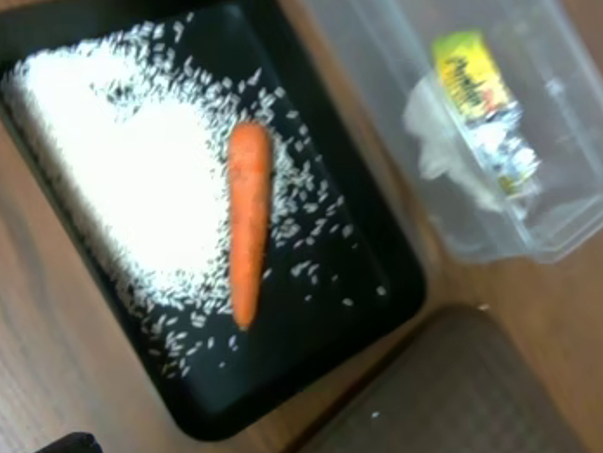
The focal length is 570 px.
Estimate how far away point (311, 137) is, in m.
0.405
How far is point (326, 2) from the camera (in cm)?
39.7
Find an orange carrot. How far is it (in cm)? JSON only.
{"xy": [248, 217], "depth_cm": 35.7}
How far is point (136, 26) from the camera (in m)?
0.368
